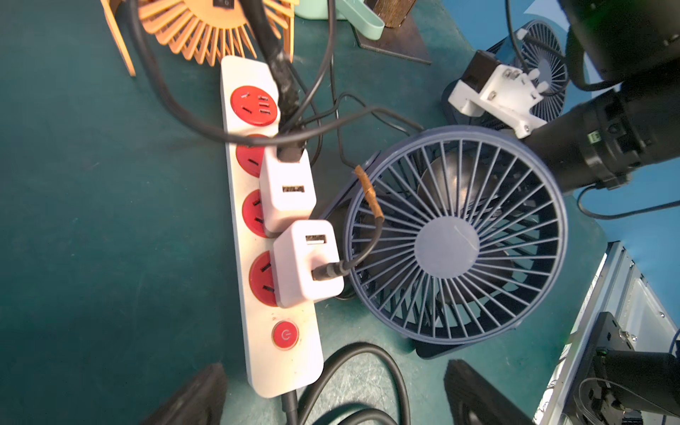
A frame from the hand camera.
the orange desk fan distance to camera: 17.8 centimeters.
the white power strip near (284, 356) distance to camera: 14.3 centimeters.
TCP correction for the orange desk fan: 10.1 centimeters to the left, 12.6 centimeters up.
